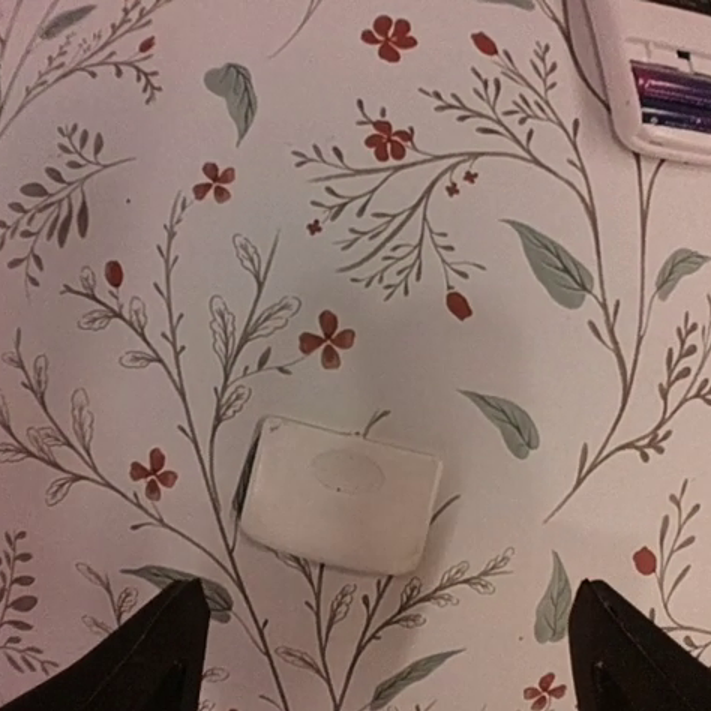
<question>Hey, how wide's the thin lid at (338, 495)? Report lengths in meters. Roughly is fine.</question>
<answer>0.05 meters wide.</answer>
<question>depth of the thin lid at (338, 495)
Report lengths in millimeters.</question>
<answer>Roughly 131 millimeters from the viewpoint.</answer>
